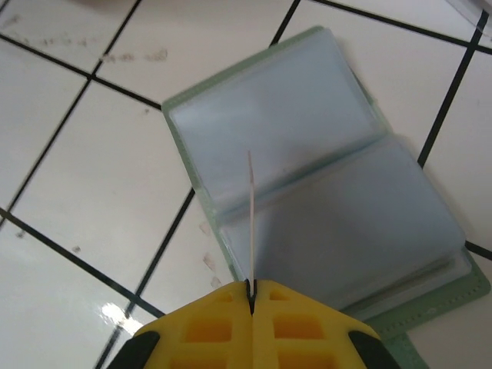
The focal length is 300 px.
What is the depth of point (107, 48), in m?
0.198
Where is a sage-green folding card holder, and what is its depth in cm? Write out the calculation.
Position in the image: (342, 190)
Edge pixels: (234, 275), (411, 157)
Apparent size = sqrt((411 - 234)**2 + (275 - 157)**2) = 213 px
Physical size ~ 10.4 cm
Depth = focal length * physical size / apparent size = 300 * 10.4 / 213 = 14.6 cm
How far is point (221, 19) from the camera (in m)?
0.189
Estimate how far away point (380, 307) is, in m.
0.134
